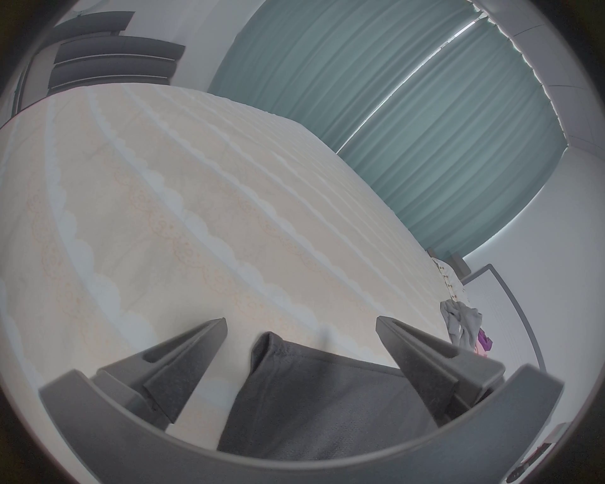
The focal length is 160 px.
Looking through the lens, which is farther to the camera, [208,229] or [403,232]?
[403,232]

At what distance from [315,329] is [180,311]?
10.3 cm

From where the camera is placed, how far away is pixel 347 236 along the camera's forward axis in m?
0.274

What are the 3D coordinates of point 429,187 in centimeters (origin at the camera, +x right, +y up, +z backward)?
(115.2, 49.1, -119.9)

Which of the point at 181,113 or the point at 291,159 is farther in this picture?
the point at 291,159

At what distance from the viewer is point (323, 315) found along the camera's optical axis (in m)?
0.144

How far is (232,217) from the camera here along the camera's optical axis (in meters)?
0.144

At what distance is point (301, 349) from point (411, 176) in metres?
1.610

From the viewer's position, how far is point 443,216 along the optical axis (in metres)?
1.276

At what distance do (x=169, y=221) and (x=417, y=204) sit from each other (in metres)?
1.727

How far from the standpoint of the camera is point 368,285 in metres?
0.225

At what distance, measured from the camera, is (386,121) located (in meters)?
1.069

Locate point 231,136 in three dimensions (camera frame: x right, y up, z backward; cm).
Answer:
(-12.2, 18.4, -24.1)

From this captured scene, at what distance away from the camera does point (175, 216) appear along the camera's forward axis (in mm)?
107

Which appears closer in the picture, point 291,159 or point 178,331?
point 178,331

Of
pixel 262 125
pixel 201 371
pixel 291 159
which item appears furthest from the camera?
pixel 262 125

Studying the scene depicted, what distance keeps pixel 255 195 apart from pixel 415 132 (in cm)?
156.7

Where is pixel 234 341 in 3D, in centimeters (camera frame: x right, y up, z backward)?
(-4.1, -6.2, -8.8)

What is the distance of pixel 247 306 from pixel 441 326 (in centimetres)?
55.9

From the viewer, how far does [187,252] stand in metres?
0.100

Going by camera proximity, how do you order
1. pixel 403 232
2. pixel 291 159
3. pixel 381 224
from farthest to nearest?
pixel 403 232
pixel 381 224
pixel 291 159

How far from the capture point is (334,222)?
0.898 ft

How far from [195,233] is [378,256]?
0.318 m
